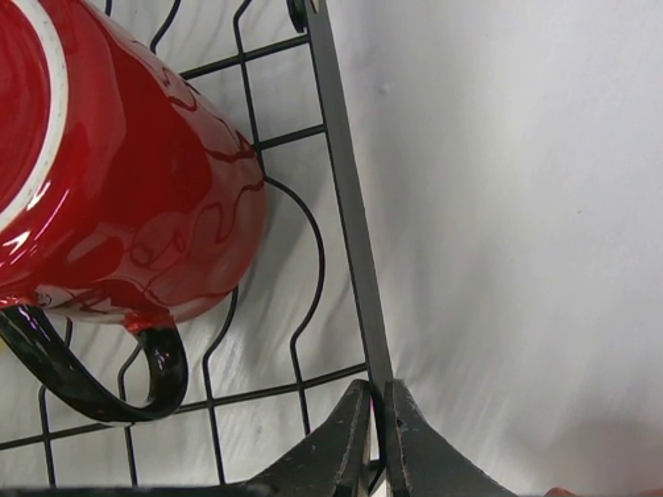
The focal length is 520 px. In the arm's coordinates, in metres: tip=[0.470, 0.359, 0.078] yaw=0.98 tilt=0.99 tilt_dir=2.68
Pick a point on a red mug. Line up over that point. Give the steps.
Red mug: at (117, 198)
Spot straight below the gripper: (404, 387)
Offset right in the picture ≈ -0.054 m
Offset up in the picture ≈ 0.045 m
Picture right, in the arm's axes = (cos(yaw), sin(yaw)) = (cos(0.98), sin(0.98)) = (0.557, 0.830)
Picture up, in the arm's axes = (-sin(yaw), cos(yaw)) = (-0.830, 0.557)
Move = offset right × picture right + offset up × picture up = -0.054 × (0.557, 0.830) + 0.045 × (-0.830, 0.557) = (-0.067, -0.020) m
Goal = tip + move = (0.470, 0.359) + (-0.067, -0.020) = (0.403, 0.339) m
Length of the move = √((-0.067)² + (-0.020)²) = 0.070 m
Lined up before moving (within 0.02 m)? 0.070 ≥ 0.02, so no
